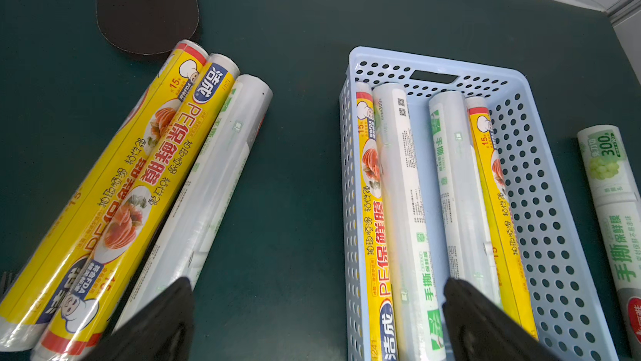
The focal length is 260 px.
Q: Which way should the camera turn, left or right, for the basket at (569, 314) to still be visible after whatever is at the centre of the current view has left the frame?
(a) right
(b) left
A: (a)
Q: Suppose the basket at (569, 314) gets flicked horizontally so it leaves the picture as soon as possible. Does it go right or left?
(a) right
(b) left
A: (a)
